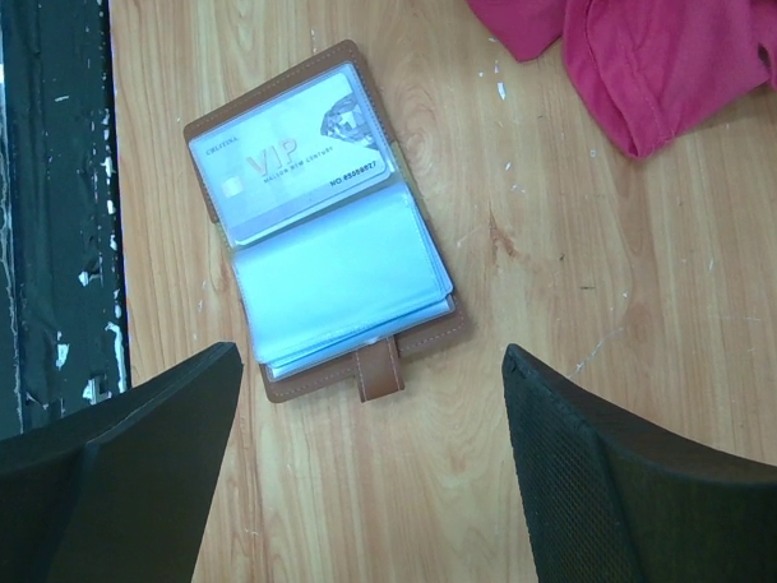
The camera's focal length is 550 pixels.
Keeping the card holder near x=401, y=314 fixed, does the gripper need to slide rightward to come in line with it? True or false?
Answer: True.
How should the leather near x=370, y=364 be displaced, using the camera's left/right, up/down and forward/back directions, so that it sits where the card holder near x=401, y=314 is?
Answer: 1.4 cm to the right; 2.3 cm up; 0.1 cm back.
